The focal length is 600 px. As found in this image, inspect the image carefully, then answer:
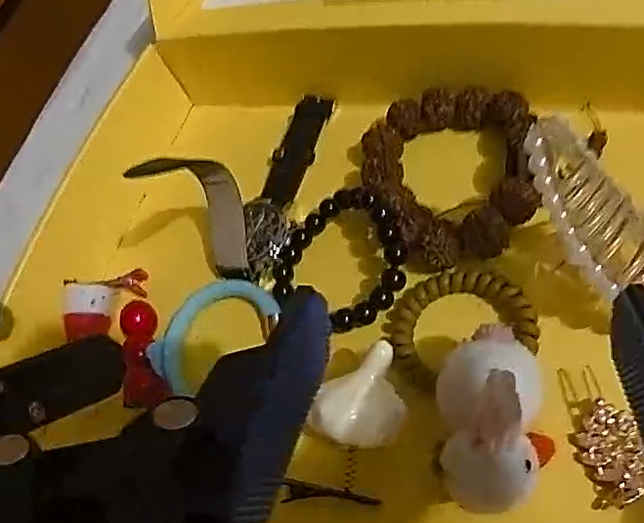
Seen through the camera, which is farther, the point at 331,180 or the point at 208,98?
the point at 208,98

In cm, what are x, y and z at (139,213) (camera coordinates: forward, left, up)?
(34.5, 10.8, 2.4)

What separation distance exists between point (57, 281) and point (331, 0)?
20.7 cm

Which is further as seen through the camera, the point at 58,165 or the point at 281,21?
the point at 58,165

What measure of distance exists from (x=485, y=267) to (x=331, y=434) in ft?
0.30

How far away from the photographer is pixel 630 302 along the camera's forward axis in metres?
0.10

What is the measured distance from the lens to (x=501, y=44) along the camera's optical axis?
0.815 feet

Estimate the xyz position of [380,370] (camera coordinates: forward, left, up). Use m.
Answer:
(0.208, -0.019, -0.038)

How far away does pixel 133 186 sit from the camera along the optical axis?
0.34 metres

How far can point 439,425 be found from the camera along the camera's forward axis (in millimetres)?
217

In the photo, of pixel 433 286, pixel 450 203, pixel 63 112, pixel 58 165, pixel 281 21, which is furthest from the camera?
pixel 63 112

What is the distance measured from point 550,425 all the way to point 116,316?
8.55 inches

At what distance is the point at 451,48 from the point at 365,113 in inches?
2.59

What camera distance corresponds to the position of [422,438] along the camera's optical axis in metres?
0.22

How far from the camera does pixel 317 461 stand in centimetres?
22.9

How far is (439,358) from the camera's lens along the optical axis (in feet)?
0.75

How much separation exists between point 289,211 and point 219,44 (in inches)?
4.11

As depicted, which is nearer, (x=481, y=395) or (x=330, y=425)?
(x=481, y=395)

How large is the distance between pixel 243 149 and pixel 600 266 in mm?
214

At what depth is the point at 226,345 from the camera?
273mm

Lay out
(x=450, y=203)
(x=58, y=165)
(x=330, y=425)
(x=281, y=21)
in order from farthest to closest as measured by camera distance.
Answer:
(x=58, y=165) → (x=281, y=21) → (x=450, y=203) → (x=330, y=425)

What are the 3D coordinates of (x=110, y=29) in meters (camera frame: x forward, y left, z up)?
(0.471, 0.189, 0.184)

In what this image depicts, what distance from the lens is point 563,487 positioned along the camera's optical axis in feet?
0.62
